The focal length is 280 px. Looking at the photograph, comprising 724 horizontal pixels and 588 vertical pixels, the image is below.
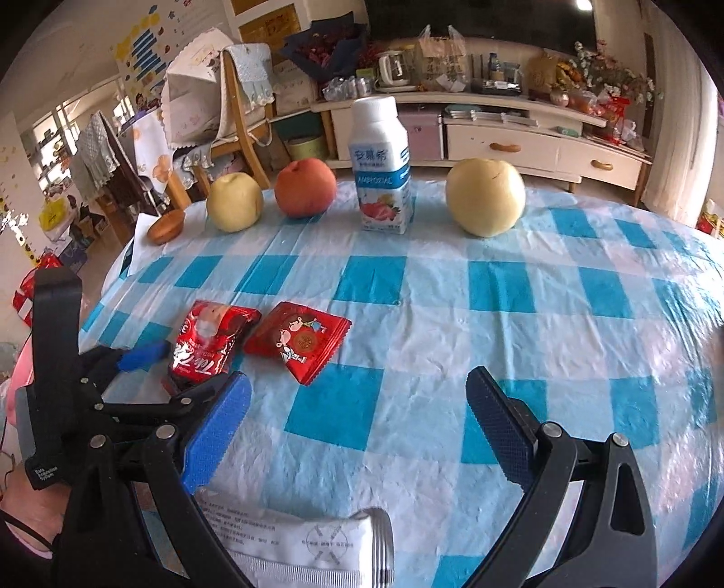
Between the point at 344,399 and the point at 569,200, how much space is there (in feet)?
1.185

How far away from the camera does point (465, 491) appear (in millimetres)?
116

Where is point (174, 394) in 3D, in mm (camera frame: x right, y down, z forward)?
(-148, 80, 179)

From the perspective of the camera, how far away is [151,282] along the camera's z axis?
1.032 ft

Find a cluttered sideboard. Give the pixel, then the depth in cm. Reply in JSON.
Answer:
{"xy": [498, 136], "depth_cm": 97.2}

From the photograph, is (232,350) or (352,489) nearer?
(352,489)

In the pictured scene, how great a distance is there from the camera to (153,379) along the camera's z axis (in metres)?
0.202

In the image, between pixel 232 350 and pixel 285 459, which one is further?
pixel 232 350

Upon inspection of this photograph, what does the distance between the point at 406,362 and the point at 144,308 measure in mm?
322

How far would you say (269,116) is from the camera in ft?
4.217

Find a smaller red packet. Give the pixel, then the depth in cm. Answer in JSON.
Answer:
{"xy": [299, 339], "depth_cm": 18.3}

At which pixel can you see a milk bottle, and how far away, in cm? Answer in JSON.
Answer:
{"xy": [383, 168], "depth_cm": 22.7}

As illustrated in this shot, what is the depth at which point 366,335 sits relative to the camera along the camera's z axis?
20.1cm

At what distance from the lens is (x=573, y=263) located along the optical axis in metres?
0.205

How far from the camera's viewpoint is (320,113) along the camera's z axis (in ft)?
3.891

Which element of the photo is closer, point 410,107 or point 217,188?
point 217,188

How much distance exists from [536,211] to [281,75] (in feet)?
5.101

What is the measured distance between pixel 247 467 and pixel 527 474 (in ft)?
0.528

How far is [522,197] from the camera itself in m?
0.208

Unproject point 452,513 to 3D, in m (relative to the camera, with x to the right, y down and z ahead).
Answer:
(0.051, 0.118, 0.109)
